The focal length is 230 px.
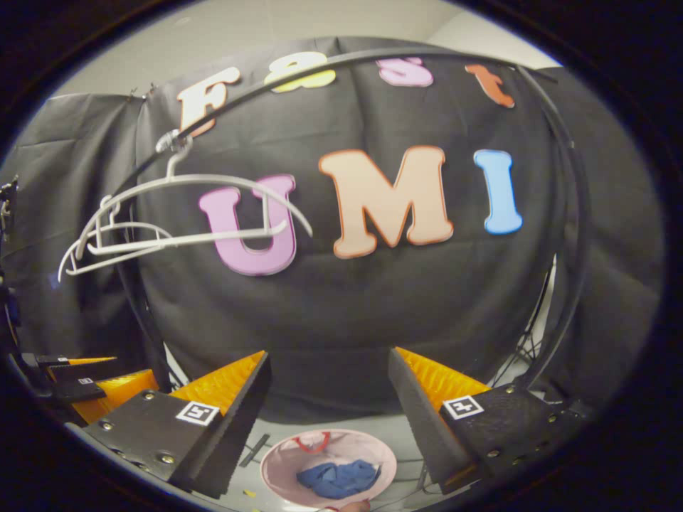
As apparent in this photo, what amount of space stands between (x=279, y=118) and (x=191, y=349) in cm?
91.5

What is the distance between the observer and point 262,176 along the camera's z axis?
561 mm

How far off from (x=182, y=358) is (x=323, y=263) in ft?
2.287

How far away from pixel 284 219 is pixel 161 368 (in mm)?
806

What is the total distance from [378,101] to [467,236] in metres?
0.524

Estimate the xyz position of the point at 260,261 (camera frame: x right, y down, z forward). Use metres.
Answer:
(-0.225, 0.016, 0.605)

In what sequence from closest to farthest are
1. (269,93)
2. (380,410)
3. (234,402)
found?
(234,402), (269,93), (380,410)

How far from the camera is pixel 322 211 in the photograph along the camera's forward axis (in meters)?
0.583

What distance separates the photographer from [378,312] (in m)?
0.640

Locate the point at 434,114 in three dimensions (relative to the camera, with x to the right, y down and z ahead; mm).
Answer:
(290, -485, 525)

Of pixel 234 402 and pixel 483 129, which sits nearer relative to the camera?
pixel 234 402

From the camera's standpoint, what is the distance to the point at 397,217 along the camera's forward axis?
59.0 centimetres

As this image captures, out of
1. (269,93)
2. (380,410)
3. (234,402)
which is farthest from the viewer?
(380,410)

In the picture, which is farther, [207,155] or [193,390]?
[207,155]

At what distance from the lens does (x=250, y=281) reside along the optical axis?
615 mm

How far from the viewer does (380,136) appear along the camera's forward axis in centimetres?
54.5

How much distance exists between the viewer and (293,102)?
1.710 feet

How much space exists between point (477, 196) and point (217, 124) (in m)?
0.823

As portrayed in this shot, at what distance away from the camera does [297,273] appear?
0.613 meters

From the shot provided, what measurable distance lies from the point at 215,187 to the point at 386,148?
49.9 cm

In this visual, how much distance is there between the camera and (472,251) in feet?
1.999

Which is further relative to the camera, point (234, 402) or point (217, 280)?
point (217, 280)

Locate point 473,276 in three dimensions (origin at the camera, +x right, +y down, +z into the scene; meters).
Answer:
(0.412, 0.068, 0.625)
